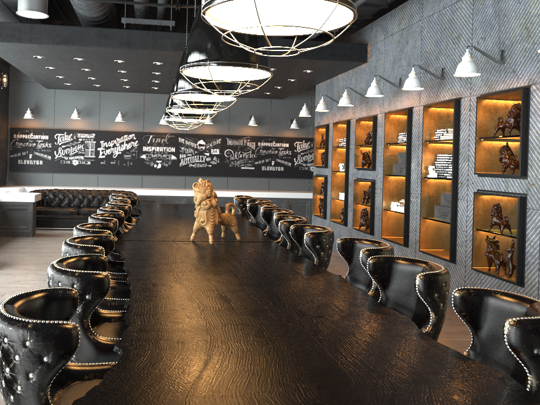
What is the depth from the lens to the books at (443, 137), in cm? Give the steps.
Edge pixels: (433, 138), (453, 137)
Actual size across the view ≈ 23.3 cm
Size in pixels = sqrt((453 - 433)^2 + (138 - 137)^2) = 20 px
Focal length ≈ 540 px
Distance = focal length * actual size / size in pixels = 540 * 23.3 / 20 = 629.1 cm
